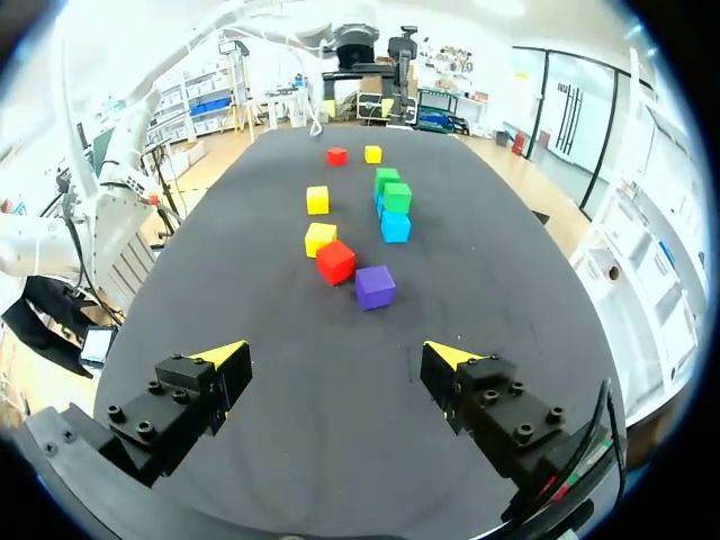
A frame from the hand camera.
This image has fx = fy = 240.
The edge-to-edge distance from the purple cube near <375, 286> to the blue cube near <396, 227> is 7.2 centimeters.
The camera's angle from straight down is 42°.
